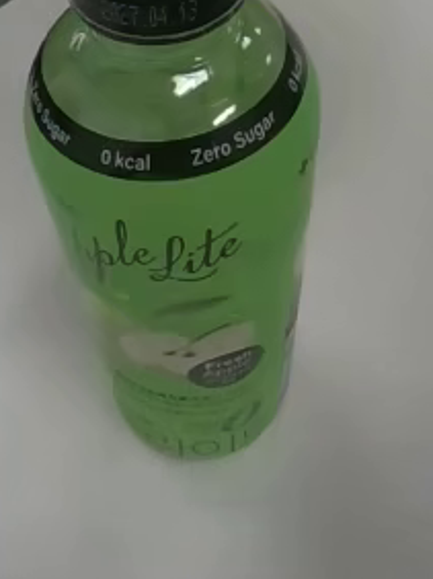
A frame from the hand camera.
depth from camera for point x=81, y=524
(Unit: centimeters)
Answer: about 27.7 cm
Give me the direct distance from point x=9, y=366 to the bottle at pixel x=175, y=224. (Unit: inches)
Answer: about 6.7 in
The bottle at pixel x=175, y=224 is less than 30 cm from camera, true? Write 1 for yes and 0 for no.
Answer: 1
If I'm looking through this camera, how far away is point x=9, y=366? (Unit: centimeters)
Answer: about 30.4 cm
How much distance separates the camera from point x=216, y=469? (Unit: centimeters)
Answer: about 28.4 cm
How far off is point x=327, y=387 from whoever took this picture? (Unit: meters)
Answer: about 0.296 m
